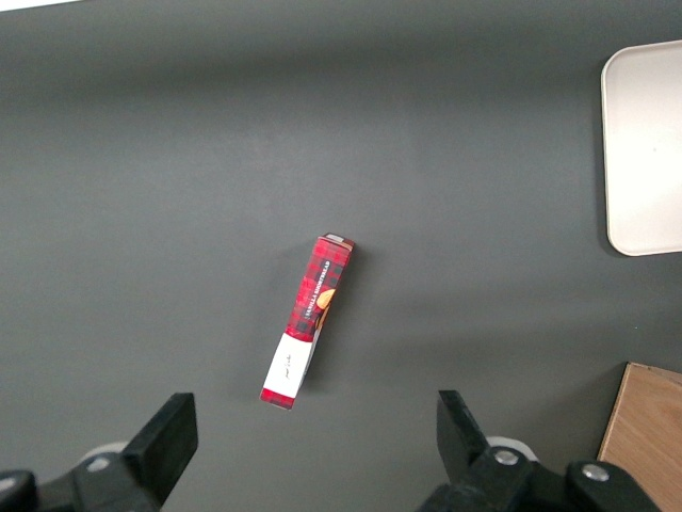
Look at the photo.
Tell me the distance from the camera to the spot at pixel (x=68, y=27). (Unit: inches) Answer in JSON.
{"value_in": 21.4}
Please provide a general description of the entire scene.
A narrow box with a red plaid pattern and a white section lies near the centre of a plain grey surface. A pale, tray-like object with rounded corners is partly visible at the upper right, and a wooden object is partly visible at the lower right. Black gripper fingers extend into view from the bottom edge.
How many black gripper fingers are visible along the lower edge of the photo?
There are two black gripper fingers visible.
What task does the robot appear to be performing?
Apparently preparing to grasp a small box
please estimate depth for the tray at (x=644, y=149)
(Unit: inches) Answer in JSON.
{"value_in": 21.1}
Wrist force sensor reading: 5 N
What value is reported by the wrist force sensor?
5 N
